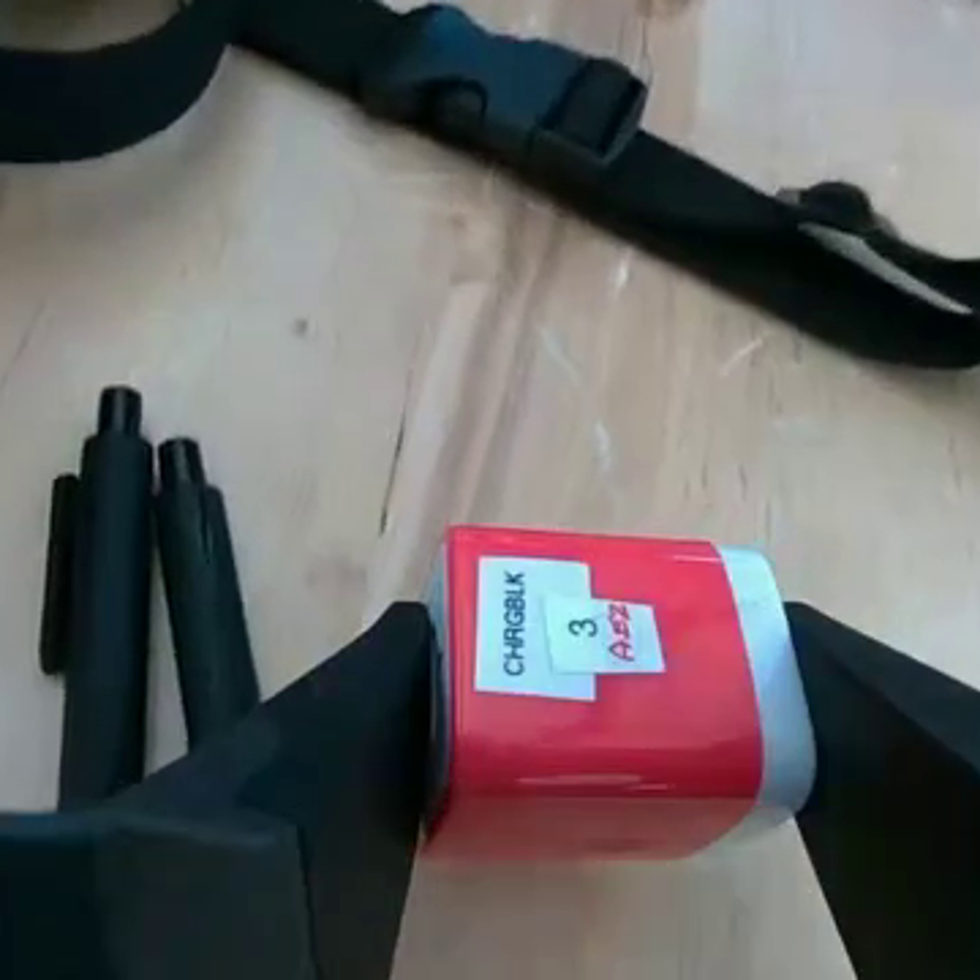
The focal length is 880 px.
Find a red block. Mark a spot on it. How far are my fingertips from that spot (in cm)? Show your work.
Where the fingertips would meet: at (582, 651), depth ≈ 11.0 cm
Red block: at (608, 714), depth ≈ 8.2 cm
Forward = object depth - fingertip depth = 8.2 - 11.0 = -2.8 cm
Right of the fingertips ≈ 0.0 cm
Down from the fingertips ≈ 0.1 cm
Total distance = √(forward² + right² + down²) = √((-2.8)² + 0.0² + 0.1²) = 2.8 cm
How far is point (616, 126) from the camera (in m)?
0.178
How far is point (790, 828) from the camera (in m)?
0.084
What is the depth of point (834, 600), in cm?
15.0
